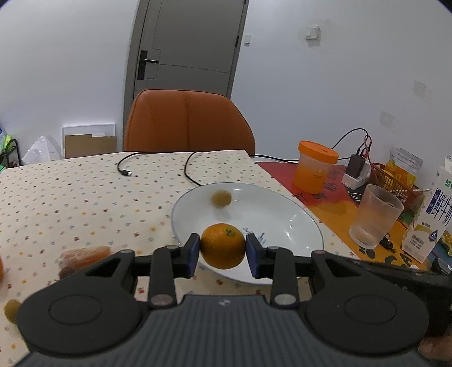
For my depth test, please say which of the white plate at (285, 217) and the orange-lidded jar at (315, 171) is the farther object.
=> The orange-lidded jar
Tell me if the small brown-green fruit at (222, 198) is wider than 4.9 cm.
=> No
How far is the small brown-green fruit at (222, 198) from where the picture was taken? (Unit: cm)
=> 33.2 cm
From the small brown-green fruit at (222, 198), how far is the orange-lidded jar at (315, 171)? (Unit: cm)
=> 24.8 cm
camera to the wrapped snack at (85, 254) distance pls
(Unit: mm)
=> 188 mm
